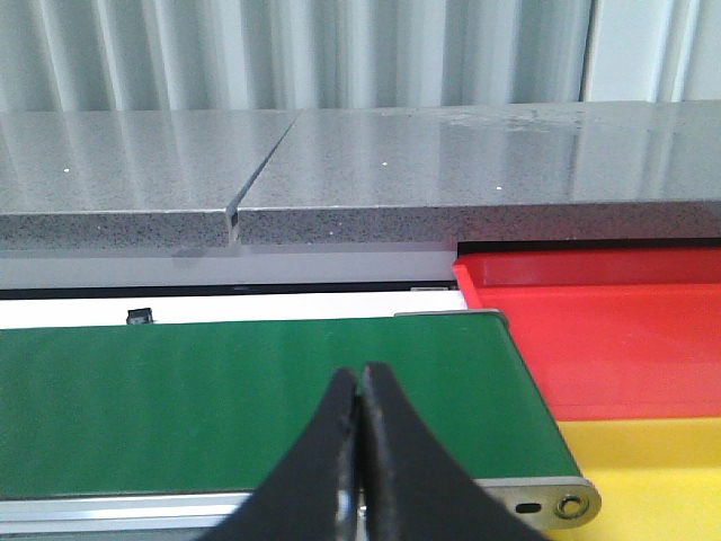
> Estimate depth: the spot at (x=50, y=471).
Depth: 26.5 centimetres.
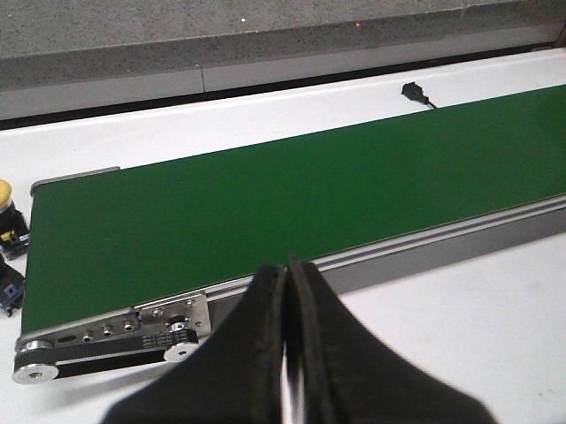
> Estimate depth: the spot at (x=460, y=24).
Depth: 63.0 centimetres.
